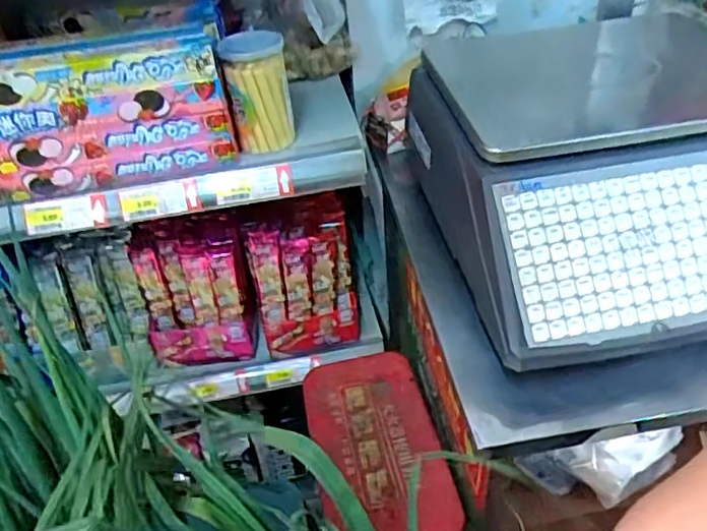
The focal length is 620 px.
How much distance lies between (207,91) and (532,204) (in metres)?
0.373

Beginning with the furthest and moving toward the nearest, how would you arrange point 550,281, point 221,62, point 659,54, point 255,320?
point 255,320 → point 659,54 → point 221,62 → point 550,281

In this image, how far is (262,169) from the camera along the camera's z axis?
746 mm

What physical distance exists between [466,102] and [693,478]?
0.563 m

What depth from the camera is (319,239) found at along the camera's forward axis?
89.4 cm

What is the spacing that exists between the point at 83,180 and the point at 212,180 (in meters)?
0.146

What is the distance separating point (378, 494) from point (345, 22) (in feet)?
2.131

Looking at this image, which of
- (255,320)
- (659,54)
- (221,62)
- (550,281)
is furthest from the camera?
(255,320)

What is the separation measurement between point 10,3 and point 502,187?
2.531ft

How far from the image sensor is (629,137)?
0.576m

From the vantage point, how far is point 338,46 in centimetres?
89.4

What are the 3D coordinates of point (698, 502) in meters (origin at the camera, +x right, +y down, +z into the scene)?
(0.188, 0.129, 0.336)

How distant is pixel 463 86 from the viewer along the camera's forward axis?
2.541 ft

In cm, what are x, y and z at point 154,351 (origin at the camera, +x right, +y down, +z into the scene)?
(-30.8, 13.3, 95.6)

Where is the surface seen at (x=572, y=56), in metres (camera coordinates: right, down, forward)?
(0.290, -0.276, 0.815)

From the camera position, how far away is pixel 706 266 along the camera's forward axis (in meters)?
0.567

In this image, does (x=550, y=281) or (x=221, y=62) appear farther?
(x=221, y=62)

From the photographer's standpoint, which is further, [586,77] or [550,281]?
[586,77]

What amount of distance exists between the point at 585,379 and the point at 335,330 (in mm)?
466

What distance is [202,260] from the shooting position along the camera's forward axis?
34.74 inches

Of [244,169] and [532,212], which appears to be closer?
[532,212]

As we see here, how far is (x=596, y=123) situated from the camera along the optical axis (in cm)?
88.8

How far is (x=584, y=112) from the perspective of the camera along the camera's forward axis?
0.877 meters
